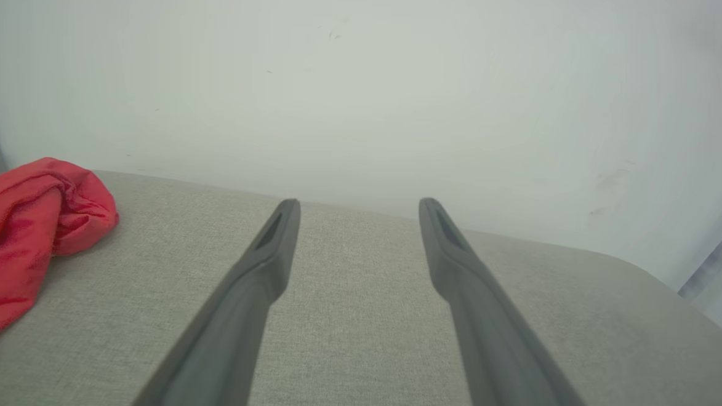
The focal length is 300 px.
1. quick q: the point at (207, 167) farther from cam than the point at (292, 34)?
A: Yes
B: No
A
2. Tell me how far it is between the point at (207, 167) and the point at (575, 170).
A: 84 cm
B: 144 cm
A
3. Say which is nearer to the lens: the point at (169, 248) or the point at (409, 1).
A: the point at (169, 248)
B: the point at (409, 1)
A
4. How far away from the viewer does the point at (661, 16) sit?
A: 14 cm
B: 54 cm
C: 22 cm
D: 34 cm
B
5. Which is closer to where the photo was taken from, the point at (327, 74) or the point at (575, 170)?
A: the point at (327, 74)
B: the point at (575, 170)
A
